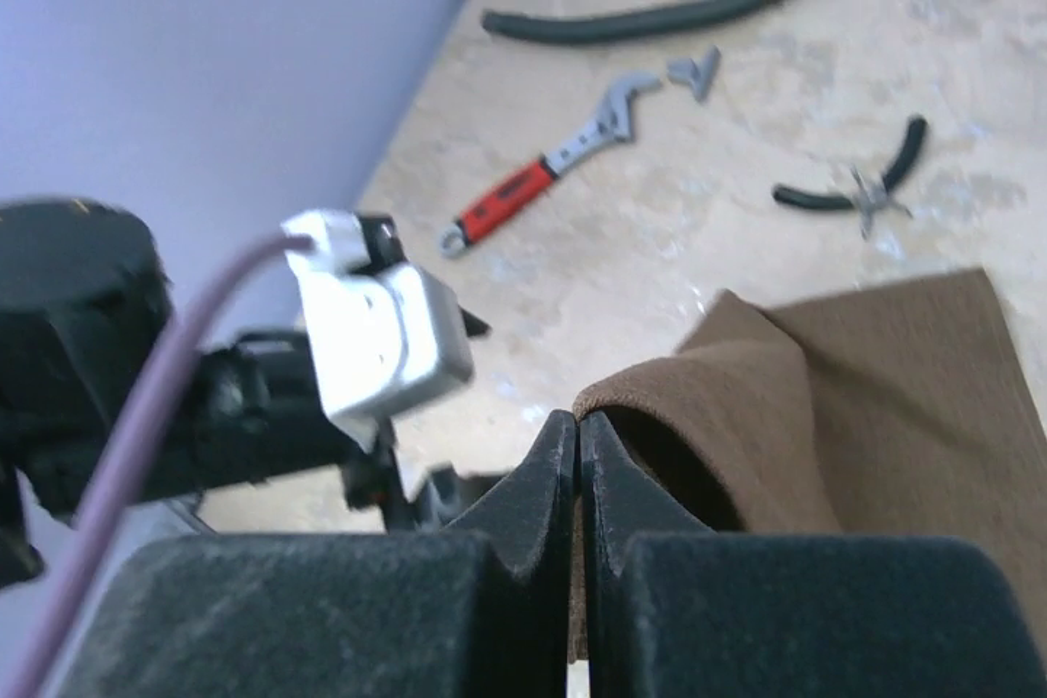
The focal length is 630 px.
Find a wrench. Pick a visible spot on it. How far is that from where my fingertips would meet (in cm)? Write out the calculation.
Where the fingertips would meet: pixel (577, 424), depth ≈ 15.0 cm
Wrench: pixel (610, 130), depth ≈ 56.3 cm
Ahead = object depth − fingertip depth = 56.3 − 15.0 = 41.3 cm
Right of the fingertips ≈ 2.4 cm
Down from the fingertips ≈ -22.0 cm
Straight-line distance = √(ahead² + right² + down²) = √(41.3² + 2.4² + (-22.0)²) = 46.9 cm
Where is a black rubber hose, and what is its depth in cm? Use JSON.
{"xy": [588, 29], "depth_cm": 59.7}
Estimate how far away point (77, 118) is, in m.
0.512
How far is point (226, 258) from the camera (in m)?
0.643
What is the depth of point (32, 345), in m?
0.181
